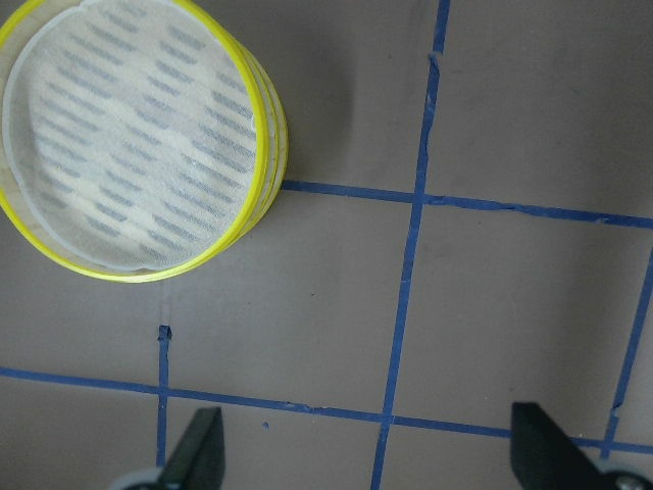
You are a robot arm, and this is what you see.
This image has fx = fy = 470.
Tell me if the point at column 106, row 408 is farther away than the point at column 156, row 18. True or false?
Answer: true
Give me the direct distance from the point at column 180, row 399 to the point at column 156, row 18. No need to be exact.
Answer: Straight line: 15 inches.
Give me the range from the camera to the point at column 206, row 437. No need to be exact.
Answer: The camera is 5 inches from the point at column 206, row 437.
